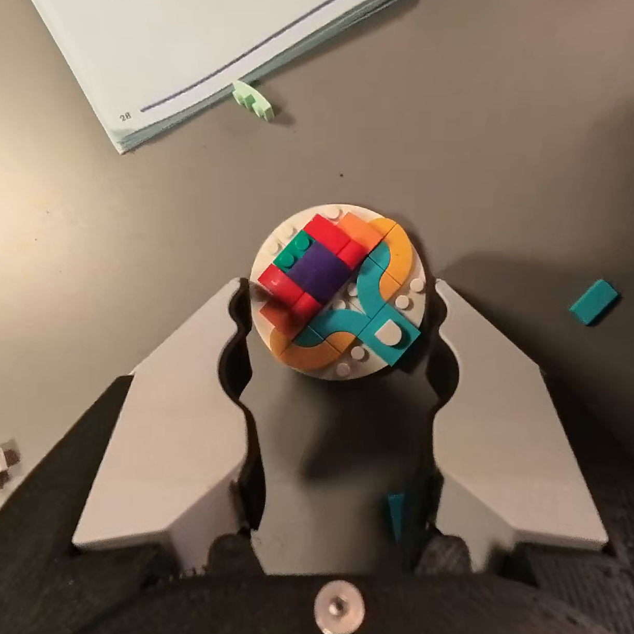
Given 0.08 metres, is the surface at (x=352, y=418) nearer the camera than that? no
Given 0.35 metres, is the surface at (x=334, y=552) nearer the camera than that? yes
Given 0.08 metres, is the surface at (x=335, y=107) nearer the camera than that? no
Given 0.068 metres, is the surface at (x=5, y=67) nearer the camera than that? no
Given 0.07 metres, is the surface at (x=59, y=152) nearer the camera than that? no
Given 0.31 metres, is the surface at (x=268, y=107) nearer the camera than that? yes
